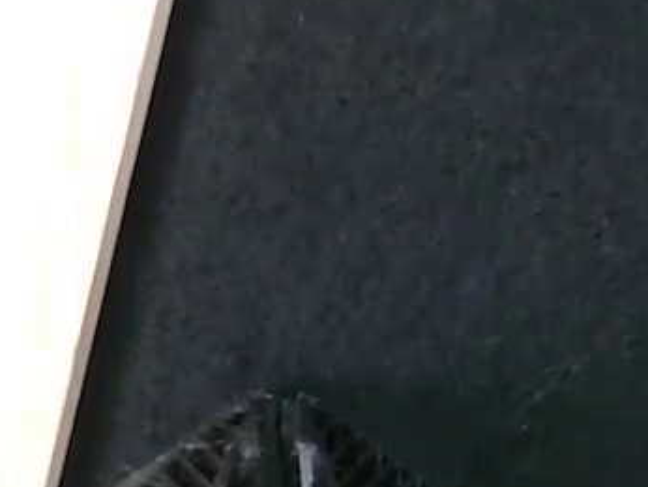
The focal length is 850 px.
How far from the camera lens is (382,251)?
121mm

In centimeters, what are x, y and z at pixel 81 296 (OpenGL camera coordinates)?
(-3.3, -0.7, -11.6)

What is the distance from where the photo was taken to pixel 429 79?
0.118 metres

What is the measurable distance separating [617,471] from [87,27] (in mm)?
99

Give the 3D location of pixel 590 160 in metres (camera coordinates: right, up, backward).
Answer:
(0.038, 0.012, -0.120)

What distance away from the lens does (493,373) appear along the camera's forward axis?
124 mm

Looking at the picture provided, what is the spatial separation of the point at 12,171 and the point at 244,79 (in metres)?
0.033

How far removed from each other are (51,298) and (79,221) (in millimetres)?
11

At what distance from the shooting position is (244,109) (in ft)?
0.385

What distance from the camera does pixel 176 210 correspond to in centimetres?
11.9

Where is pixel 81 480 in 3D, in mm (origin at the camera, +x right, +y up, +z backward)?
(-36, -35, -123)

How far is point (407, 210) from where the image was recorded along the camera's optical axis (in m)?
0.120

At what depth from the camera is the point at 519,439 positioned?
12.6 centimetres

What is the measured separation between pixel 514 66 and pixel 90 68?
5.6 centimetres

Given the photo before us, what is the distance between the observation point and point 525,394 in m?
0.125

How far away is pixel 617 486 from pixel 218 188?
2.95 inches

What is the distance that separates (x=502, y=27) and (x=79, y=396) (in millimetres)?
79

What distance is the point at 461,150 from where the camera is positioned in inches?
4.70
